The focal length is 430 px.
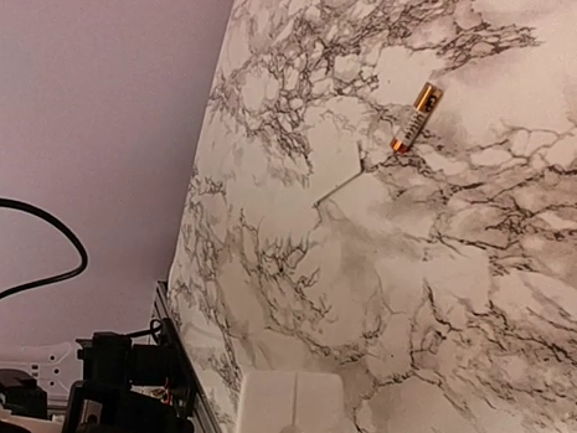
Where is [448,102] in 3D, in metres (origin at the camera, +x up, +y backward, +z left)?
(0.062, -0.216, -0.087)

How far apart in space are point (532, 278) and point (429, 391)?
0.079 metres

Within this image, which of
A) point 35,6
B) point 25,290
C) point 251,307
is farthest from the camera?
point 25,290

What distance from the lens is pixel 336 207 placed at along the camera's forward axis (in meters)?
0.296

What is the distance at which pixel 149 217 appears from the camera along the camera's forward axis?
0.728 meters

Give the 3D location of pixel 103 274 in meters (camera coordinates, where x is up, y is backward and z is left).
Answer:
(-0.103, -0.720, 0.334)

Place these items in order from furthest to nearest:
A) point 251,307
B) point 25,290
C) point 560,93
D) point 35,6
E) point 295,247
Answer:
point 25,290 → point 35,6 → point 251,307 → point 295,247 → point 560,93

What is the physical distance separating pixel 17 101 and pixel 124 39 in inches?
8.02

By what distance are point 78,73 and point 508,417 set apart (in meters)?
0.712

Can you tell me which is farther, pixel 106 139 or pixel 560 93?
pixel 106 139

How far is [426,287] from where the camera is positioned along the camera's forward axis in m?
0.212

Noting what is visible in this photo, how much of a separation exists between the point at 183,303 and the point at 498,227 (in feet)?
1.671

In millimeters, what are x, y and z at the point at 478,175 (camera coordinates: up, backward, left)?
(21, -193, -92)

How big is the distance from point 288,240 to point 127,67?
1.578 feet

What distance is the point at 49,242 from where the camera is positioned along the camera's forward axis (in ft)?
2.168

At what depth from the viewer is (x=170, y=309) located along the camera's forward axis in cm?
66.5

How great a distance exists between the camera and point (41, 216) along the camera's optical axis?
2.104ft

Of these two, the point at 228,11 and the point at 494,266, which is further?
the point at 228,11

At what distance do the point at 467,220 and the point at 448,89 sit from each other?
0.241 feet

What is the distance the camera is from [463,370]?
18.0 centimetres

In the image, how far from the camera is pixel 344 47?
31.7cm

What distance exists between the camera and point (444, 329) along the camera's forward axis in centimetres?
19.6

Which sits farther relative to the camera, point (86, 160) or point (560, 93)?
point (86, 160)
